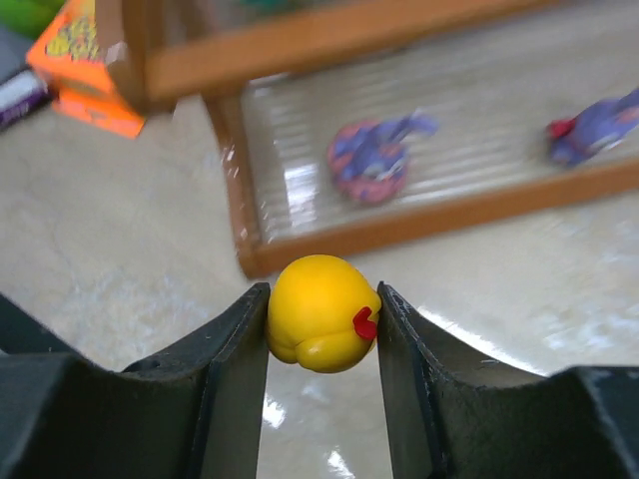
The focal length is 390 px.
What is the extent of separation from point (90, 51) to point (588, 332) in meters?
0.434

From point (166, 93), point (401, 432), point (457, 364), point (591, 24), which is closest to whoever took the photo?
point (457, 364)

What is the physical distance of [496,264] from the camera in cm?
27.2

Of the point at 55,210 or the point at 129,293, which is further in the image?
the point at 55,210

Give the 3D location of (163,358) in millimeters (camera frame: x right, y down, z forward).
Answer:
(-33, 23, 78)

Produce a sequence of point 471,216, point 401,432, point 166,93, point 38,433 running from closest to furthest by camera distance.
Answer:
point 38,433 < point 401,432 < point 166,93 < point 471,216

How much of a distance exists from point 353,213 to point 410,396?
0.699 feet

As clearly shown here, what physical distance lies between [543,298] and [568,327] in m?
0.023

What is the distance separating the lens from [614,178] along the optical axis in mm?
256

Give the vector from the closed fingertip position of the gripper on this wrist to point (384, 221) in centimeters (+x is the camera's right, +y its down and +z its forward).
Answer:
(3.9, -3.4, 11.1)

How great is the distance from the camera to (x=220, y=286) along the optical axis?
292mm

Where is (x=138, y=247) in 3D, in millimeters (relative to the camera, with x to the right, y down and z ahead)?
(-150, 2, 310)

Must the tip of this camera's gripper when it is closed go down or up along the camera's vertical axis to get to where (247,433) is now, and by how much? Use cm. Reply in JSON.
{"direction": "down", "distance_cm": 3.1}

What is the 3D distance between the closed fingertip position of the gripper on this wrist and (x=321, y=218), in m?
0.152

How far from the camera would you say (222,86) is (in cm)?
15.4

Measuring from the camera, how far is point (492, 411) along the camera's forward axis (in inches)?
1.92

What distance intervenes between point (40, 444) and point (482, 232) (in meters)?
0.282

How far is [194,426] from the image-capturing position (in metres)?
0.064

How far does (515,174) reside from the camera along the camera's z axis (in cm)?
28.8

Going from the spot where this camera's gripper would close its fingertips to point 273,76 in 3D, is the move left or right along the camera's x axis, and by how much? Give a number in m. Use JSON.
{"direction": "left", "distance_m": 0.020}

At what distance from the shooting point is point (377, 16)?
14.8cm

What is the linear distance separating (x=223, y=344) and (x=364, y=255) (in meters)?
0.204

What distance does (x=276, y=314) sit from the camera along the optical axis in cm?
11.8

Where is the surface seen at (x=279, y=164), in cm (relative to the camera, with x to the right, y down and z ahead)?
(-3.9, -6.5, 31.5)

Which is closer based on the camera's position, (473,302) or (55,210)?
(473,302)

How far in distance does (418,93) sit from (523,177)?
10.7cm

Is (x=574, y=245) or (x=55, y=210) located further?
(x=55, y=210)
